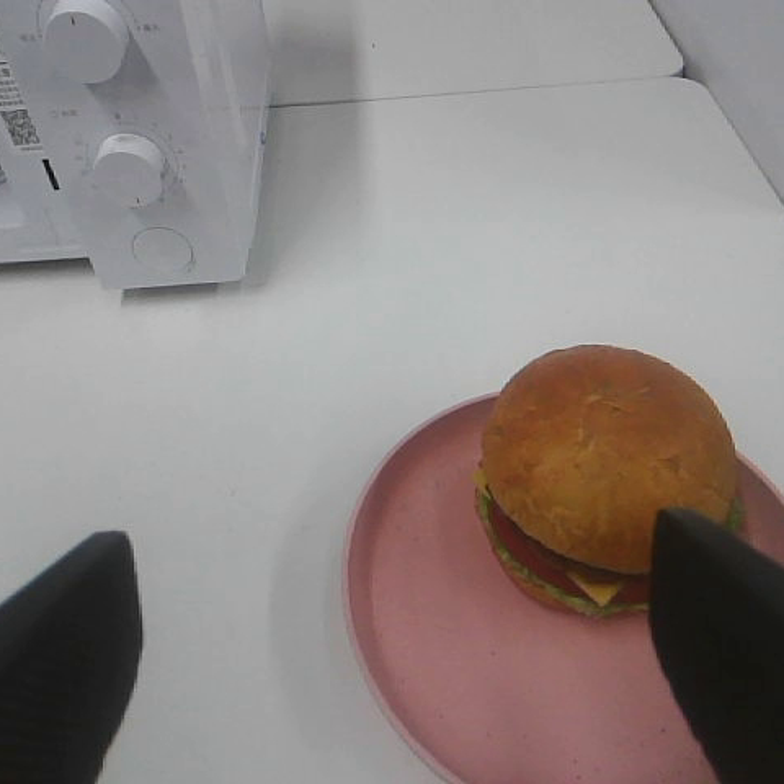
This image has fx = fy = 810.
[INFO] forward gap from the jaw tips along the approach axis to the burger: 7.3 in
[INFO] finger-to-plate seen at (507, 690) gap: 9.9 in
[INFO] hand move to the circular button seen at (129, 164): 5.2 in left, 0.8 in up and 13.9 in forward
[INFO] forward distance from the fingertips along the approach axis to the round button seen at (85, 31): 12.8 in
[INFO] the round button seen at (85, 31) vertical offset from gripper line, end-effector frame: 3.4 in up
